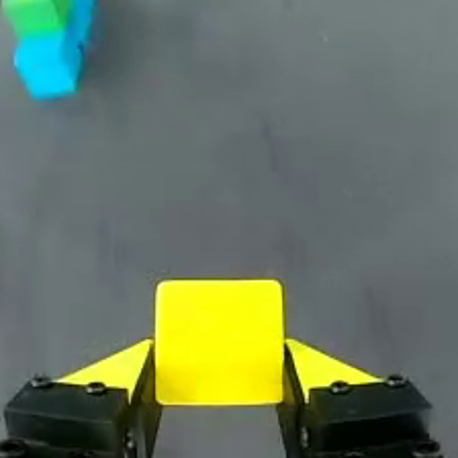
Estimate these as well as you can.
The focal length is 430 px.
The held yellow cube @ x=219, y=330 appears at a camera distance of 4 in.
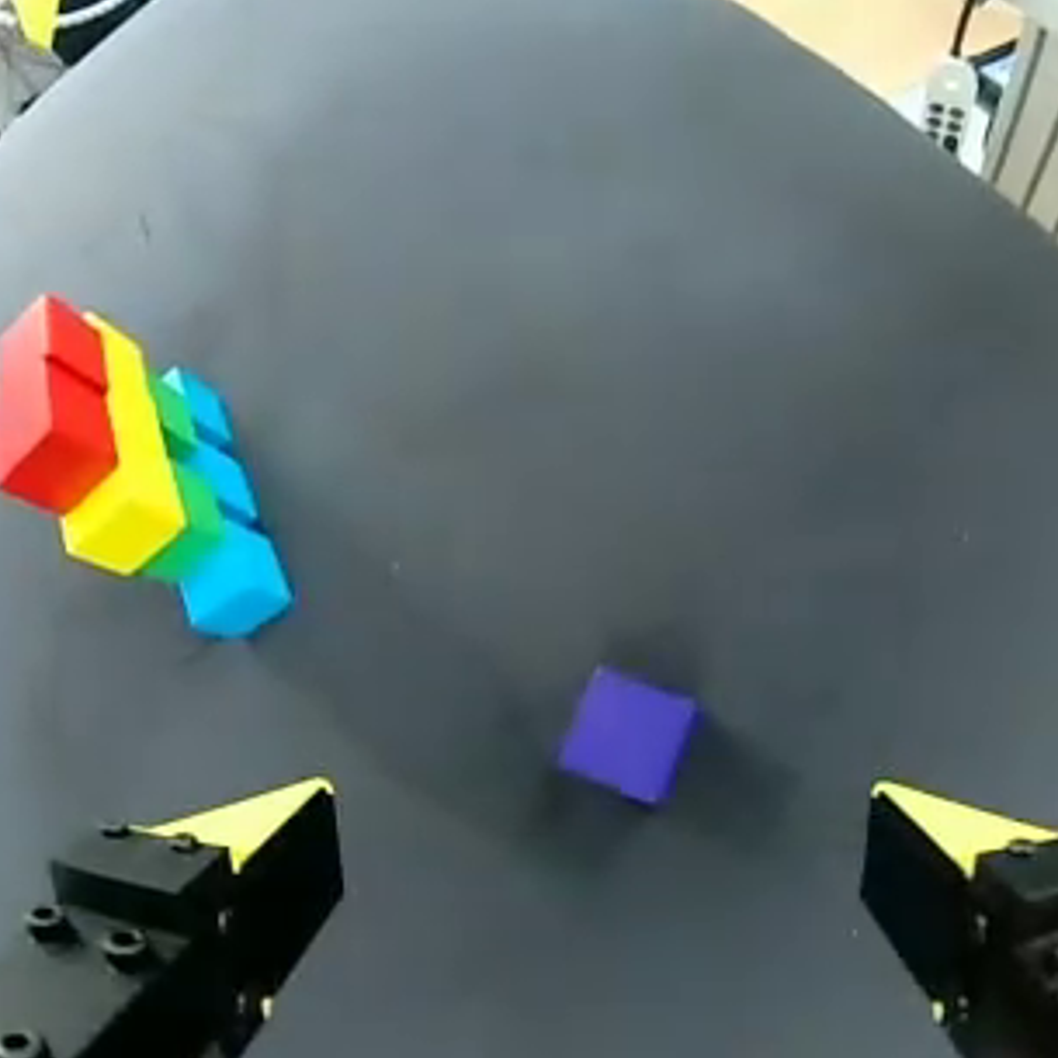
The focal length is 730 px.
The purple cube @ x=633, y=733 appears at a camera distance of 8 in.
